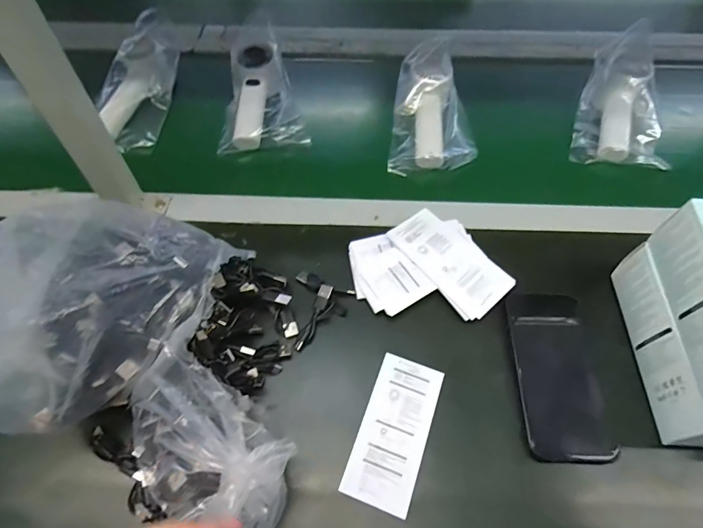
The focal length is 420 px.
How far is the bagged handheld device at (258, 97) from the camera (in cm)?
57.2
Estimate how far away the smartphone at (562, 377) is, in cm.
37.5
